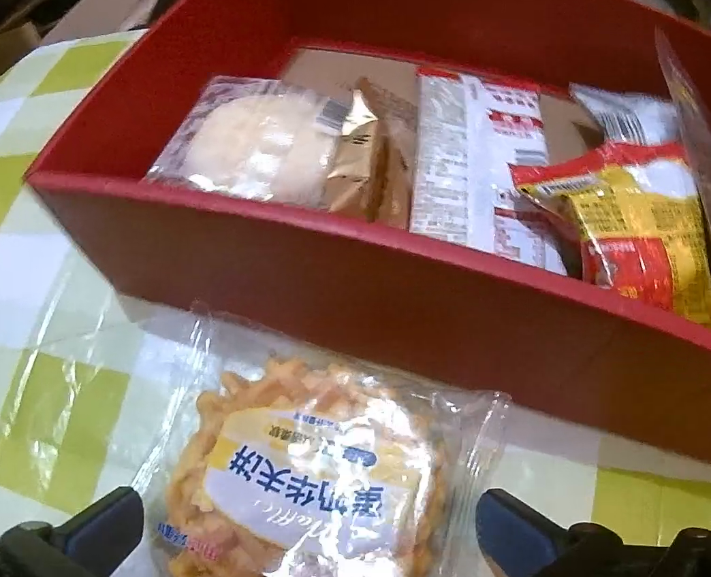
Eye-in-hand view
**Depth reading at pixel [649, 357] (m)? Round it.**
0.10m

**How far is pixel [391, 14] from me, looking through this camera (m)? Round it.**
0.24m

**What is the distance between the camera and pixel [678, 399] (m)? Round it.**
0.12m

